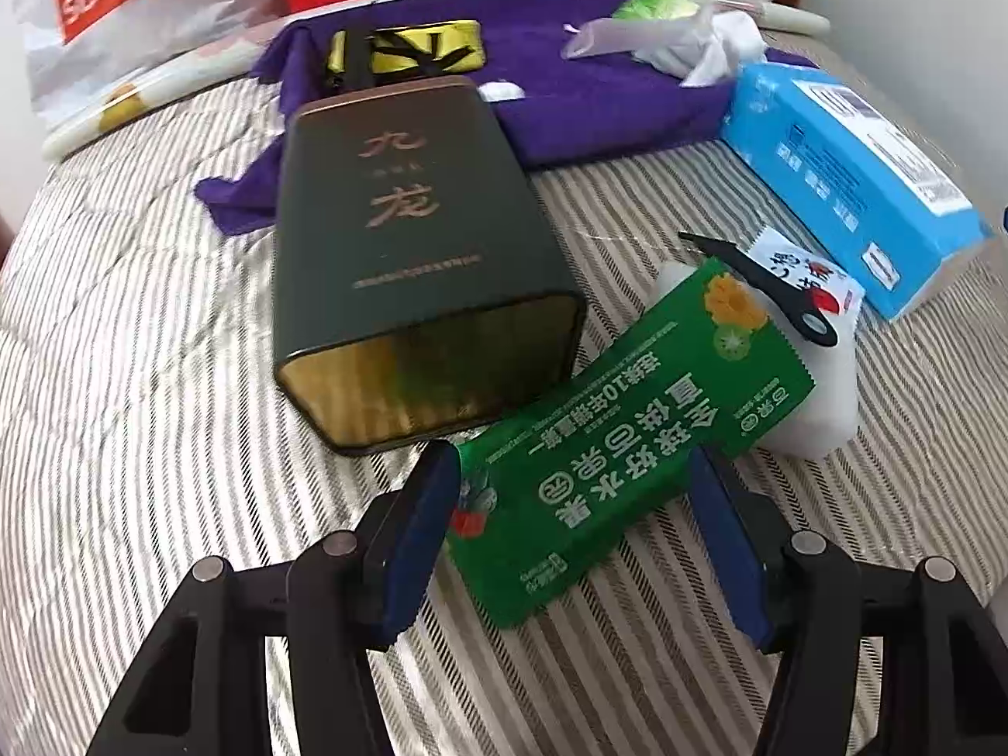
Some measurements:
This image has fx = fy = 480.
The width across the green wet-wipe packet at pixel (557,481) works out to 0.046 m.
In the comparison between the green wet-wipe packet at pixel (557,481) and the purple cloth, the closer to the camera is the green wet-wipe packet.
